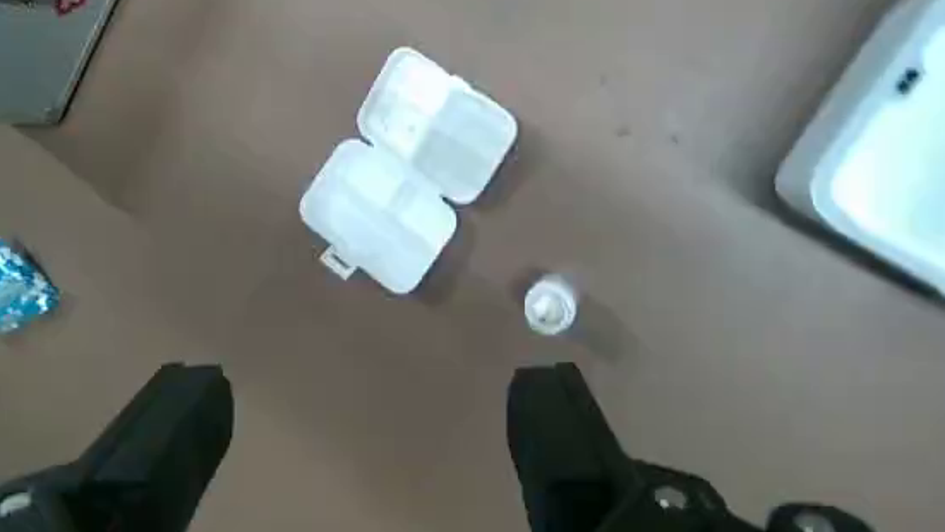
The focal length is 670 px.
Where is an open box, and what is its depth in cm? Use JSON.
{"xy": [410, 174], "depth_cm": 48.5}
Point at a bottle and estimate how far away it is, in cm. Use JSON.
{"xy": [549, 302], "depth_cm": 42.7}
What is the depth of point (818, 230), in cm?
41.4
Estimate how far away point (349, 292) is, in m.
0.518
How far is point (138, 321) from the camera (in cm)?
58.4
